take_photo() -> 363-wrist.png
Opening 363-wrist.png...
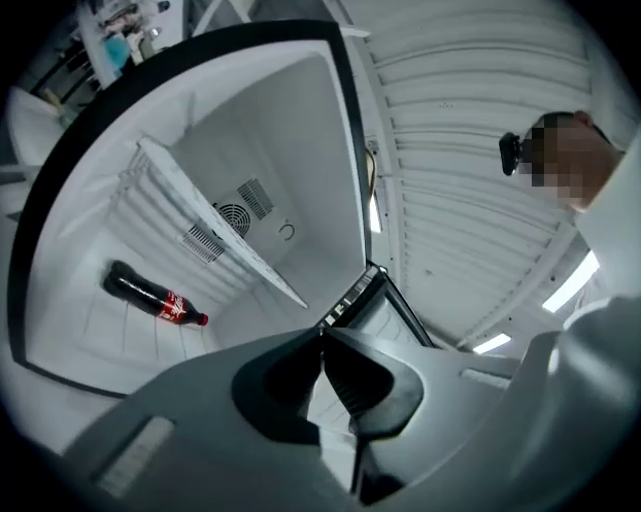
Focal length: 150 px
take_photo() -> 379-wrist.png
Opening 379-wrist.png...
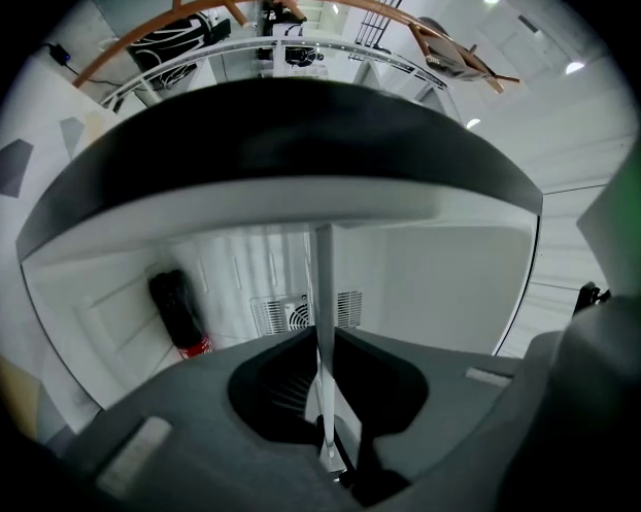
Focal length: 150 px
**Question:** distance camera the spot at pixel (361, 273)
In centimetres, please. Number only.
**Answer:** 27.3

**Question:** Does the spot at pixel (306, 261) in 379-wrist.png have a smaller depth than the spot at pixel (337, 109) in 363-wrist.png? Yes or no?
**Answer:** No

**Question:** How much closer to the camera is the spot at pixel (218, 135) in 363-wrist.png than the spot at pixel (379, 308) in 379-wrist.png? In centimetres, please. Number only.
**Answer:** 10.8

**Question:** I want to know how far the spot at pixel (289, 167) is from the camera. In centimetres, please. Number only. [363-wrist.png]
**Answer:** 24.1

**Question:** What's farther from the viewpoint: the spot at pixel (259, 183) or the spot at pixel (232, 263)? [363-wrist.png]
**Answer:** spot at pixel (232, 263)

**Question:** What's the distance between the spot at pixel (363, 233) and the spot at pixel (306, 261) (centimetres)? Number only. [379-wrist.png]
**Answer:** 10.6

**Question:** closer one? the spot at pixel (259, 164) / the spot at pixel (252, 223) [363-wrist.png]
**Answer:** spot at pixel (259, 164)

